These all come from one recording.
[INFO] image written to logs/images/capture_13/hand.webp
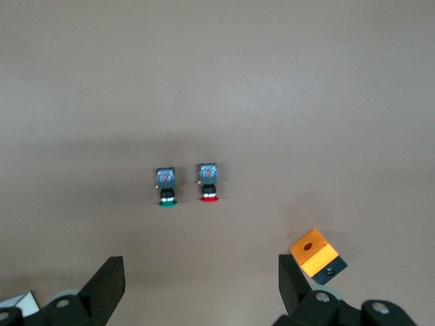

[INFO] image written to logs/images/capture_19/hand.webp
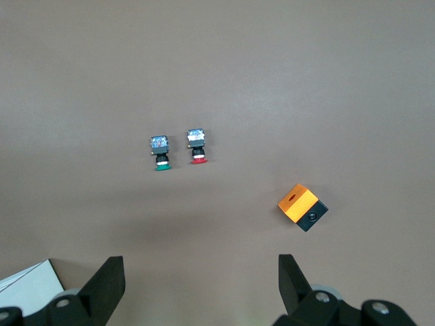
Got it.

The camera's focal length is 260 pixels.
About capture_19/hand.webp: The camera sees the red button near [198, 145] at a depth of 60 centimetres.
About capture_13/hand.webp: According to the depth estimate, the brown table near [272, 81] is 52 centimetres from the camera.
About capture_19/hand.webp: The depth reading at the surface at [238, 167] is 63 centimetres.
